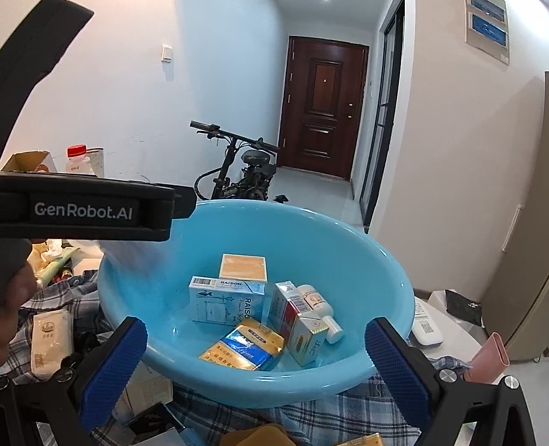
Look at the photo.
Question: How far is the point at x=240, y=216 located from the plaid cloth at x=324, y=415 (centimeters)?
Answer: 27.8 cm

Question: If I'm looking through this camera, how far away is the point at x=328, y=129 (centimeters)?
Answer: 371.8 cm

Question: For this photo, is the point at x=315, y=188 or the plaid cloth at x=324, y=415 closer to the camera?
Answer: the plaid cloth at x=324, y=415

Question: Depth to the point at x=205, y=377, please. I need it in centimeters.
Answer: 11.6 cm

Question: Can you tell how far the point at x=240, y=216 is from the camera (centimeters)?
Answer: 37.4 cm

